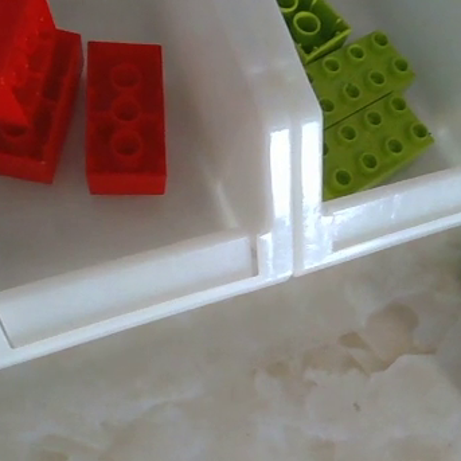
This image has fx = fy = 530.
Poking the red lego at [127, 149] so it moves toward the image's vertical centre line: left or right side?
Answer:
left
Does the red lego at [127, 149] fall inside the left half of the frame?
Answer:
yes
